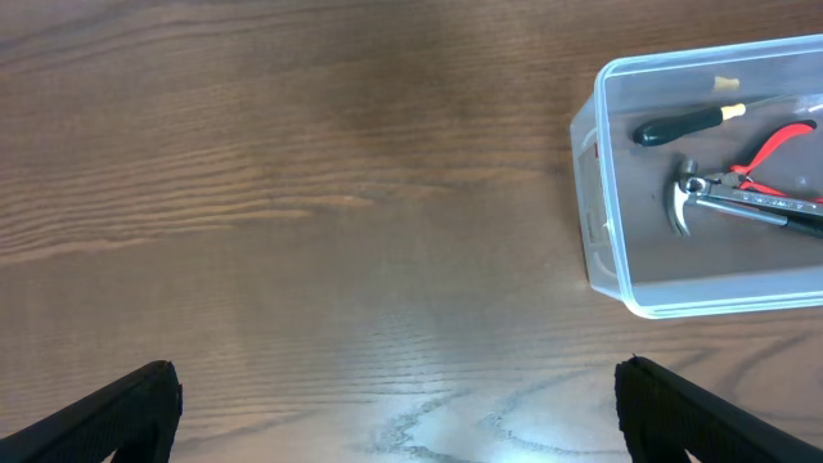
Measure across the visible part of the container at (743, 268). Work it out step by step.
Physical size ~ 18.6 cm
Opposite edges: (693, 51), (716, 312)
Size in pixels = sqrt((716 - 693)**2 + (312 - 51)**2) = 262 px
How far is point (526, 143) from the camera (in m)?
0.396
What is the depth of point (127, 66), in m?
0.417
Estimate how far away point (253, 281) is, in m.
0.399
